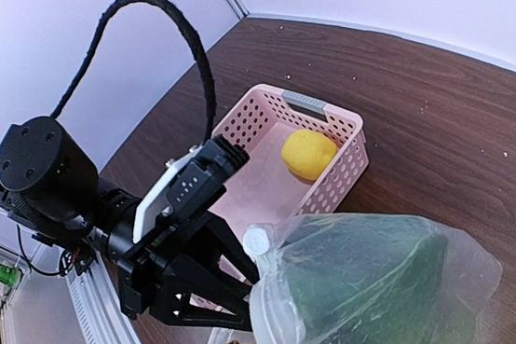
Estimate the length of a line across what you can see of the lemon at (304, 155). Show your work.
Real size ≈ 6.5 cm
Opposite edges: (293, 173), (321, 133)
Size in pixels = sqrt((321 - 293)^2 + (173 - 133)^2) = 49 px
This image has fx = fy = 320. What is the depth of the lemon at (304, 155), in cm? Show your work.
Distance = focal length * real size / size in pixels = 320 * 6.5 / 49 = 42.4 cm
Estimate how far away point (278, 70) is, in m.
0.600
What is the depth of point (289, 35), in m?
0.651
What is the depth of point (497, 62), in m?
0.382
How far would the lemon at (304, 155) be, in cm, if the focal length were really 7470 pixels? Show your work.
Distance = focal length * real size / size in pixels = 7470 * 6.5 / 49 = 990.9 cm
